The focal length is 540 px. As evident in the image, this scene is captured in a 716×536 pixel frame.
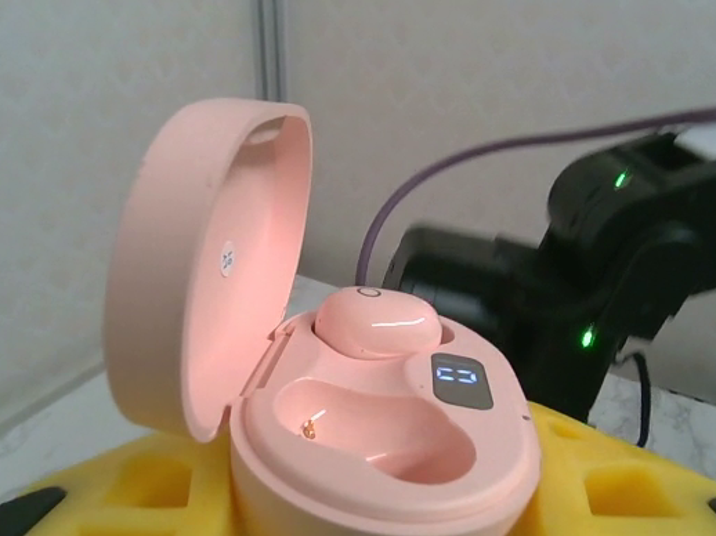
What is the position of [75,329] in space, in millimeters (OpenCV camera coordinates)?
(-344, 75, 669)

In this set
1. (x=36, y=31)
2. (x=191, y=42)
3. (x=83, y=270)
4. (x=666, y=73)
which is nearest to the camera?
(x=36, y=31)

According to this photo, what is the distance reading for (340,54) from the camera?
30.94 inches

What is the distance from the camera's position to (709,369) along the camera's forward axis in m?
0.692

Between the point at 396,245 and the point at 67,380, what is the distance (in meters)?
0.494

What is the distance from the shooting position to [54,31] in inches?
21.54

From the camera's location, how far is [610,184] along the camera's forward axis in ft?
0.776

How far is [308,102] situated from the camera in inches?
33.37

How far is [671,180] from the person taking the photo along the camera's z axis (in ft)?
0.723

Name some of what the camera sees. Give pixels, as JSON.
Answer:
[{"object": "pink charging case", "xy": [390, 470]}]

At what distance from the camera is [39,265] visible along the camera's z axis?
0.604 m

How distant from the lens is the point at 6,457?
1.812 ft

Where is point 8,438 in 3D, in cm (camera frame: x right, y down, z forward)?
(-36.4, 17.8, 57.5)

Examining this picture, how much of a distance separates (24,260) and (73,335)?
12.3 cm

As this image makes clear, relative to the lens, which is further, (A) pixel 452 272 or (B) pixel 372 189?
(B) pixel 372 189

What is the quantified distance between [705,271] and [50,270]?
629mm

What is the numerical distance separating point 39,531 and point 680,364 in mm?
810

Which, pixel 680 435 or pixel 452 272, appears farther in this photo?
pixel 680 435
